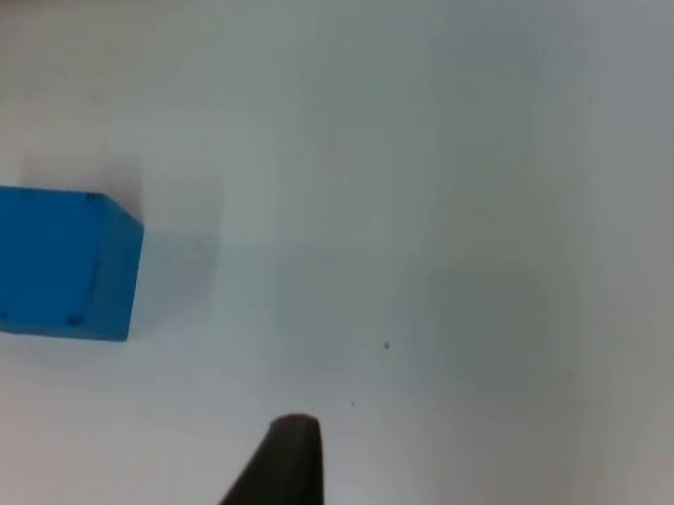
The z-distance from the camera to the blue cube seen at 41,265 is 31 centimeters.
The distance between the lens and the point at 23,176 is 37 centimeters.
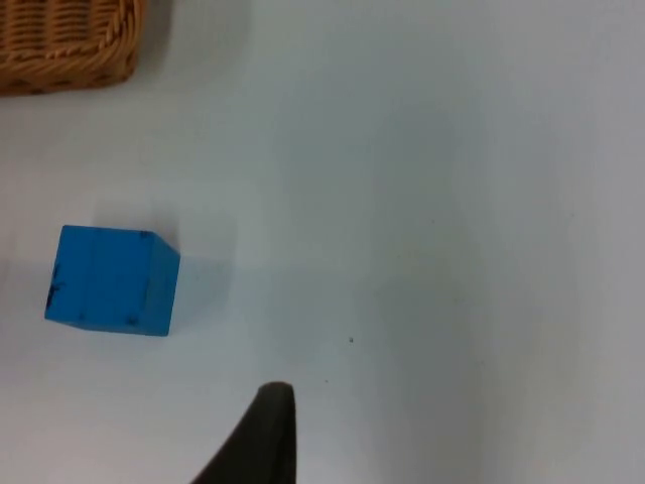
The z-distance from the camera to the blue cube seen at 111,281 is 31 centimeters.
The distance between the lens and the basket seen at 62,46 is 33 centimeters.
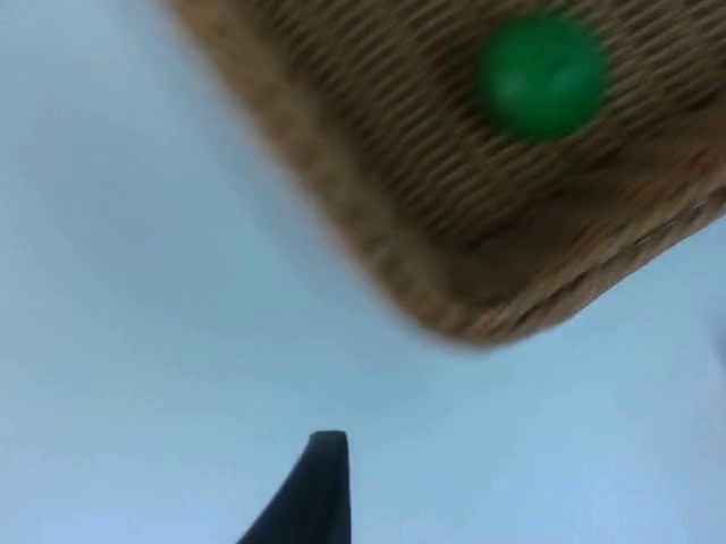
The z-distance from the camera to the point at 217,198 is 27 centimeters.
The distance between the lens and the point at 158,124 is 27 centimeters.
